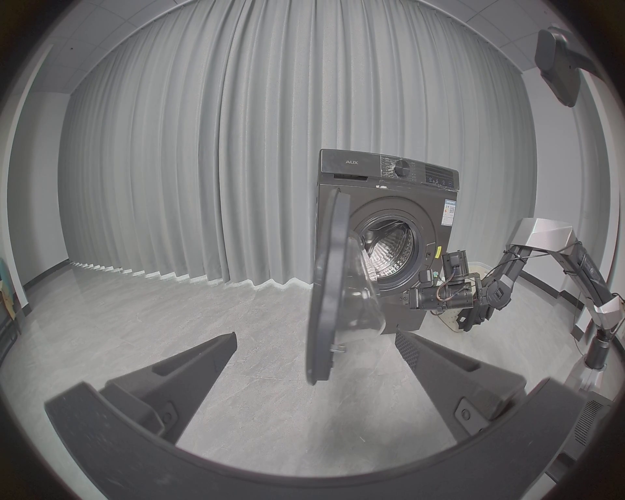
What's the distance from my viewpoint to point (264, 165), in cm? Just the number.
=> 103.1
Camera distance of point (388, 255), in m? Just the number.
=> 0.903
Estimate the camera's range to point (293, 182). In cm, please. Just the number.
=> 105.9
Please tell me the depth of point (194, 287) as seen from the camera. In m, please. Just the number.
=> 1.158
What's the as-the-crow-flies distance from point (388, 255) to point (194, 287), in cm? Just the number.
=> 141.1
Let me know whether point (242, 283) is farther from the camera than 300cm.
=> no
